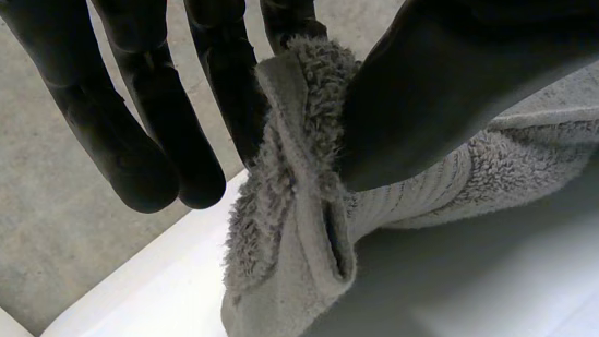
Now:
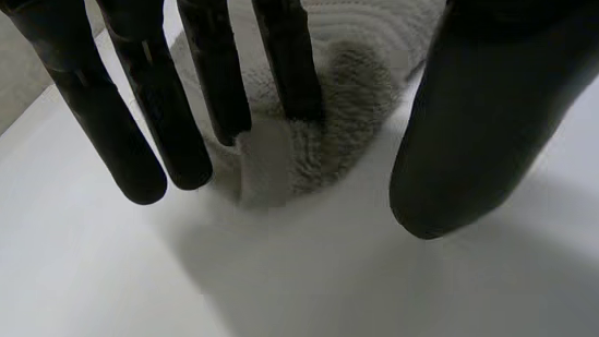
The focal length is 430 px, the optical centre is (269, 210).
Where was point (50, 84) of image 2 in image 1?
[179, 220]
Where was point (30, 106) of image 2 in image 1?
[157, 237]
